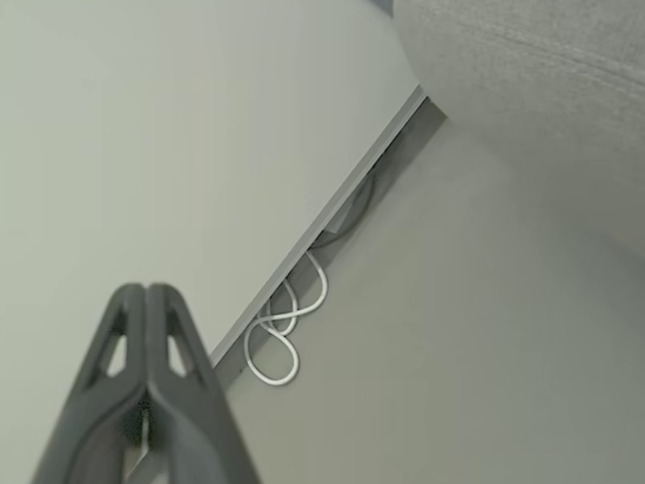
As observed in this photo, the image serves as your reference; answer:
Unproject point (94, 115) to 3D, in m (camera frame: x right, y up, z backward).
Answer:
(-0.268, 0.155, -0.657)

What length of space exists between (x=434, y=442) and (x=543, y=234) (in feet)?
0.79

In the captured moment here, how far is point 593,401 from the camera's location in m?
0.56

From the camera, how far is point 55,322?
764 millimetres

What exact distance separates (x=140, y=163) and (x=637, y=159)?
0.57m

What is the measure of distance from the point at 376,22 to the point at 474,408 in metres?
0.45

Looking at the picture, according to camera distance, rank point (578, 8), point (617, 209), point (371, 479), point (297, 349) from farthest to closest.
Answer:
point (297, 349)
point (371, 479)
point (617, 209)
point (578, 8)

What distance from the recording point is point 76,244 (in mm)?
722

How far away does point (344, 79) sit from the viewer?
2.505 ft

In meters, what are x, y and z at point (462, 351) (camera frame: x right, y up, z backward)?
(0.144, -0.118, -0.676)

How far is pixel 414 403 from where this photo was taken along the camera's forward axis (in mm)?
688

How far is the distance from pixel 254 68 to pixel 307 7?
0.09m

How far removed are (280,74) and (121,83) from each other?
7.65 inches

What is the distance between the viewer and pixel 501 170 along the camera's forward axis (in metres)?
0.75

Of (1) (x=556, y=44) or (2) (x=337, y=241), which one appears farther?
(2) (x=337, y=241)

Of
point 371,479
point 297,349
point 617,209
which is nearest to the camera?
point 617,209

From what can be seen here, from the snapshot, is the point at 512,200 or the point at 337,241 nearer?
the point at 512,200

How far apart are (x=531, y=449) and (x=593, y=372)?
0.09 metres

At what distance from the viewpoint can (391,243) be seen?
32.83 inches

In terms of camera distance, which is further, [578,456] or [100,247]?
[100,247]

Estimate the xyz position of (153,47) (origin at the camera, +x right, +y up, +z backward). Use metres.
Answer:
(-0.191, 0.227, -0.651)

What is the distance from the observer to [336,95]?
0.77 meters

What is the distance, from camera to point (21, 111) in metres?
0.62
